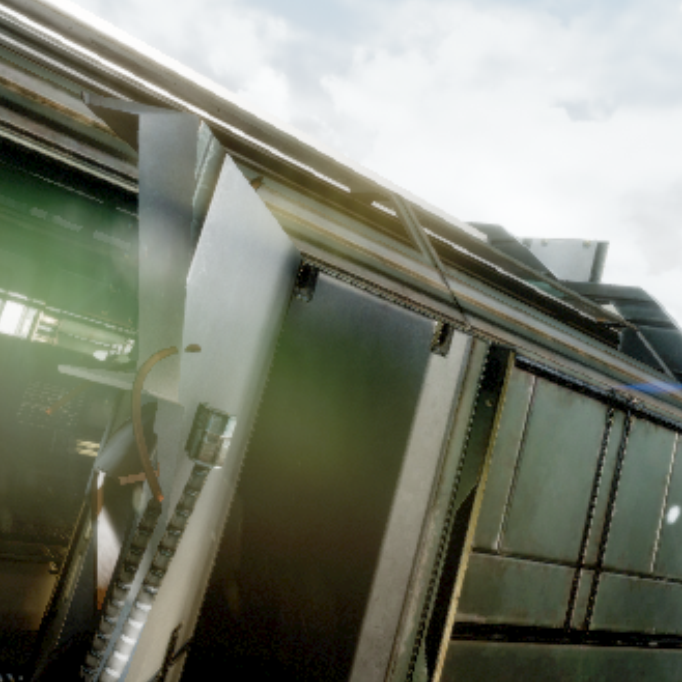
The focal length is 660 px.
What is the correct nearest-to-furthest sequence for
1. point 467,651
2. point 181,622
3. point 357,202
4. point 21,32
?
point 181,622
point 21,32
point 467,651
point 357,202

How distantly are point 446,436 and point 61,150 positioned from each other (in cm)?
249

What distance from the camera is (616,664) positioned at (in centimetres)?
498

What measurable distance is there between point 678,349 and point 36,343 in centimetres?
859

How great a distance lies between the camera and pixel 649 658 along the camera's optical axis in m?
5.29

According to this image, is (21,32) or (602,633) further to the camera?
(602,633)

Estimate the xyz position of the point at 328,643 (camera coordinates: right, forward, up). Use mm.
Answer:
(-101, 3429, -1390)

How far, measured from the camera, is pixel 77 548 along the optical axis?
2.74 meters

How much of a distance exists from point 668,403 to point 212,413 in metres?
5.12

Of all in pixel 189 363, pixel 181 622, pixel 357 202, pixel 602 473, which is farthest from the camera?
pixel 357 202

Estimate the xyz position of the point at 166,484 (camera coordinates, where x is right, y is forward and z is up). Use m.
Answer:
(-0.52, 1.96, -0.41)

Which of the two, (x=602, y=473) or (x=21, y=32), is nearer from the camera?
(x=21, y=32)

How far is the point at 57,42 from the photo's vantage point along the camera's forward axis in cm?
337

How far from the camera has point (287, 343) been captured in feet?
9.80

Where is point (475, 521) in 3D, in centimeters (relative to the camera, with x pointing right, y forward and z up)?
(65, 382, -90)

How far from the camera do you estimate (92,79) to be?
12.6 feet

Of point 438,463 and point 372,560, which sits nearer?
point 372,560

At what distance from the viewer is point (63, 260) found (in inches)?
364

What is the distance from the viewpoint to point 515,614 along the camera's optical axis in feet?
13.6

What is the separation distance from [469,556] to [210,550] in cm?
164

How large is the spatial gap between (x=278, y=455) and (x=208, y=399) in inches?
41.0

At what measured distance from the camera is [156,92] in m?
3.80

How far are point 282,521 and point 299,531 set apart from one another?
117mm
